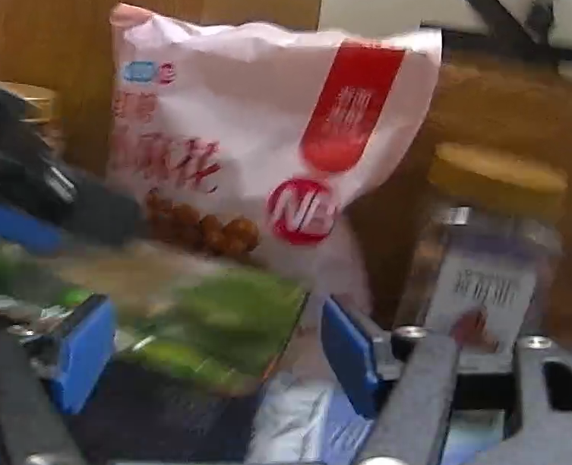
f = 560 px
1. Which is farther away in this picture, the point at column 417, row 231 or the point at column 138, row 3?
the point at column 138, row 3
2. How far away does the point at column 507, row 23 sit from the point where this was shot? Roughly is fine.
0.35 m
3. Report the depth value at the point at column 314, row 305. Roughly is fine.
0.34 m
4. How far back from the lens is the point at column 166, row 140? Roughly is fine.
0.35 m
